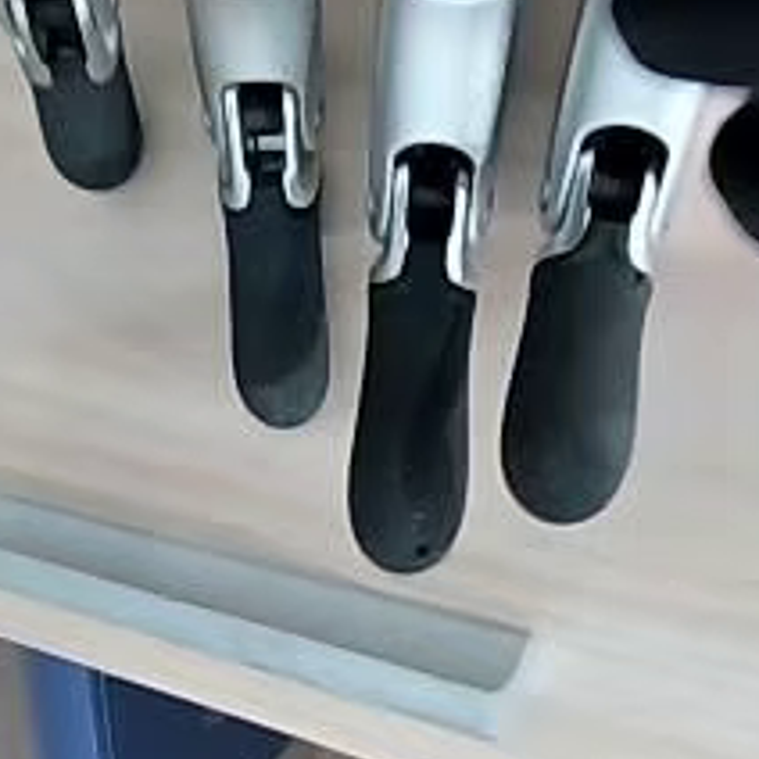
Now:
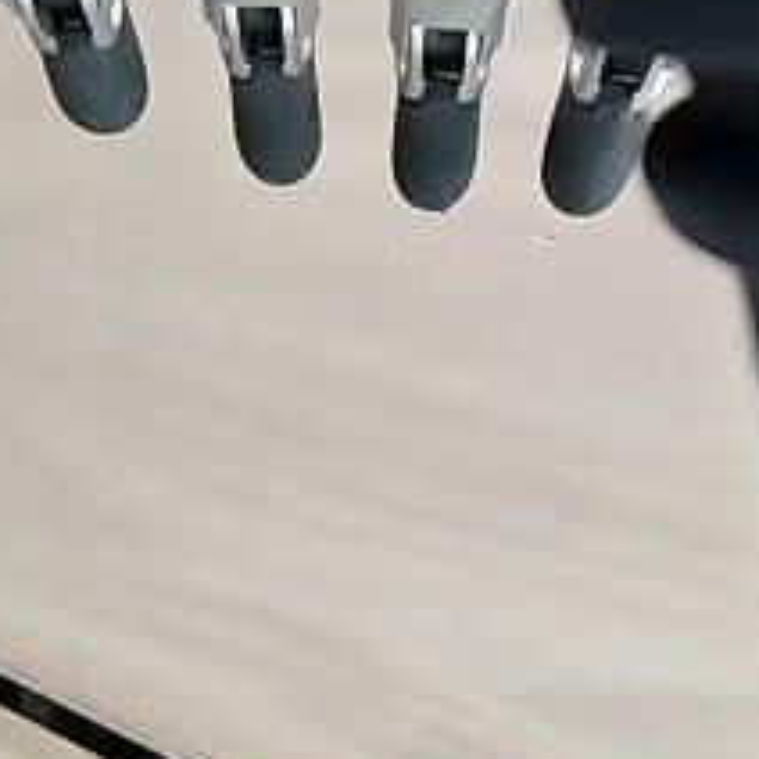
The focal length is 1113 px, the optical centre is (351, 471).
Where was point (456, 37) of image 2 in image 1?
moved
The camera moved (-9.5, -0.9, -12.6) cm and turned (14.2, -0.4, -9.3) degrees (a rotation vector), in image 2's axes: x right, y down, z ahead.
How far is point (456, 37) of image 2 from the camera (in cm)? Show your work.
In image 1: it moved, so can't triangulate
Depth by eye ≈ 15.0 cm
